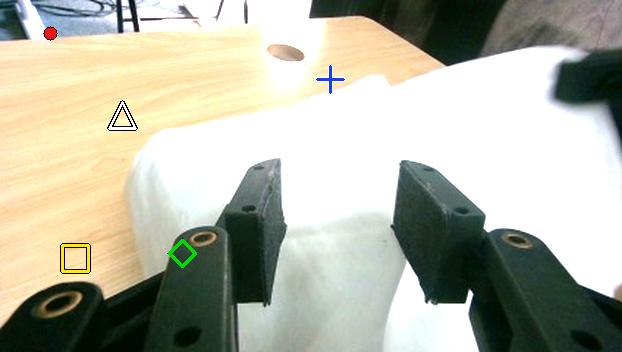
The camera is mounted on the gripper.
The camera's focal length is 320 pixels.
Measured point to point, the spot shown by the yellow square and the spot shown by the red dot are 68.8 inches apart.
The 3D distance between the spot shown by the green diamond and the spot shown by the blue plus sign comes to 14.1 inches.
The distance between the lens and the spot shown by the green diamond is 2.5 inches.
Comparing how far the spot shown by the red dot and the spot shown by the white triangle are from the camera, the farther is the spot shown by the red dot.
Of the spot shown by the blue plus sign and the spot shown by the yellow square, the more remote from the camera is the spot shown by the blue plus sign.
